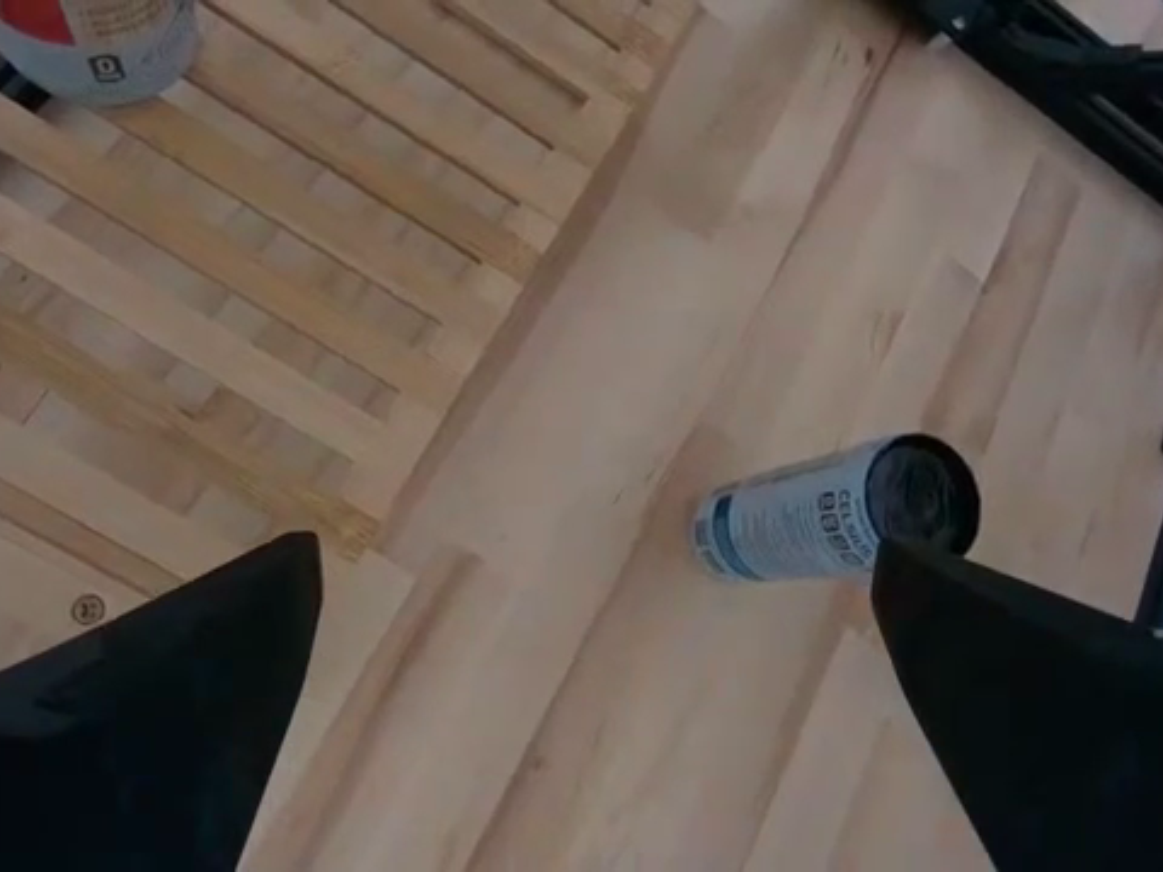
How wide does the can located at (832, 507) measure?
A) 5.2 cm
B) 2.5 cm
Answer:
A) 5.2 cm
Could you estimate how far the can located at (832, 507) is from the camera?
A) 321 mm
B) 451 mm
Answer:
A) 321 mm
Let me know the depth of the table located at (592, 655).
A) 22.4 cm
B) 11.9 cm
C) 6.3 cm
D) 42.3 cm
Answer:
D) 42.3 cm
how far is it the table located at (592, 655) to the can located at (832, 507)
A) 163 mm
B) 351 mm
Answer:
A) 163 mm
